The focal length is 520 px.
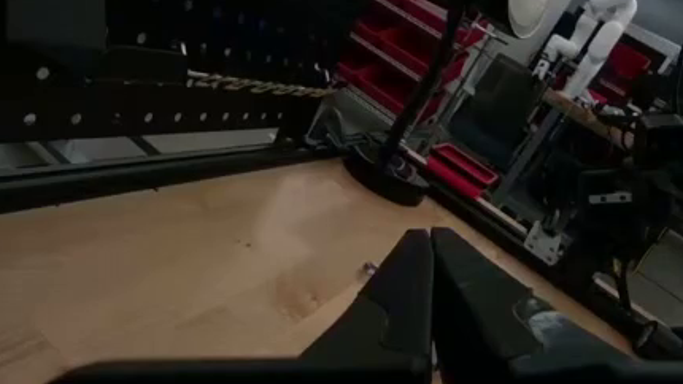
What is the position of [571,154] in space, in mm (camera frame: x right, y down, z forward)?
(1337, -215, 2889)

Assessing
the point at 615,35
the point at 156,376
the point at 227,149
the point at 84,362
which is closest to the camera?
the point at 156,376

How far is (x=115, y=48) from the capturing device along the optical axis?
0.347m

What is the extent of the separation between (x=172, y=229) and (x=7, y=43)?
16.9 centimetres

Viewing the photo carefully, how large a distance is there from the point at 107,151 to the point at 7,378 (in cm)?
19.9

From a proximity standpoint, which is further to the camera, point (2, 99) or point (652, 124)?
point (652, 124)

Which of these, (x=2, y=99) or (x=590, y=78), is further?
(x=590, y=78)

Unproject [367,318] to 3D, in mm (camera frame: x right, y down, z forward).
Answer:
(4, 16, 67)

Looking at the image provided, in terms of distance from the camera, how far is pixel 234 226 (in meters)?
0.458

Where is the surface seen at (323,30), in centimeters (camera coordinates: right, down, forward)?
(-2.0, -17.9, 56.4)

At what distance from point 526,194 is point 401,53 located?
133.1 cm

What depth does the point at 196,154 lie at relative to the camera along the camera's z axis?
0.496 meters

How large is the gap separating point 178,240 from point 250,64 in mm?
183

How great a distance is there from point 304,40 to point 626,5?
2.414 metres

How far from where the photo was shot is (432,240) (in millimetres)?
97

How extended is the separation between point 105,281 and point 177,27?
0.618ft

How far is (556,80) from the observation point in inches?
104.37

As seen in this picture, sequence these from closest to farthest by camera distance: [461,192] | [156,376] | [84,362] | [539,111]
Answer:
[156,376] < [84,362] < [461,192] < [539,111]

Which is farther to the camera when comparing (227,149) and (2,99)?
(227,149)

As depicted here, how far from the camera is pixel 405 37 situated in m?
3.606

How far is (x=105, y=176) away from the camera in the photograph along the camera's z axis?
0.396 metres

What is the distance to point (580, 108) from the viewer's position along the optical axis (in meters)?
2.433

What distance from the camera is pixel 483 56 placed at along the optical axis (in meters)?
3.749
